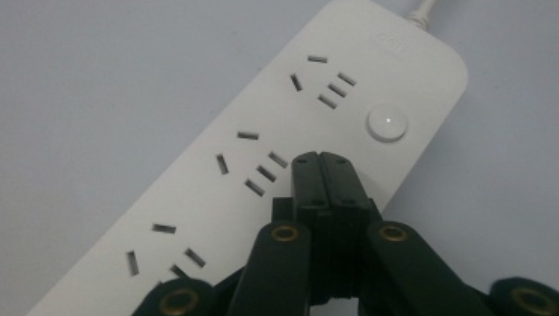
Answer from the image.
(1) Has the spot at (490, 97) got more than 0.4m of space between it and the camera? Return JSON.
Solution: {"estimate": false}
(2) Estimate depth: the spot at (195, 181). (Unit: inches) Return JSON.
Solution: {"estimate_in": 4.4}
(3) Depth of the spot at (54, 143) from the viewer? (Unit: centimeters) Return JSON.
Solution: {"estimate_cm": 14.9}
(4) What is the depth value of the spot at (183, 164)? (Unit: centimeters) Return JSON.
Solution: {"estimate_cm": 11.3}
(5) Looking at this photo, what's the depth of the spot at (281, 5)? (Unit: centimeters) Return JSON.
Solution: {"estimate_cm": 17.8}
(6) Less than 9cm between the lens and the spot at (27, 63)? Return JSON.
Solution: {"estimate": false}
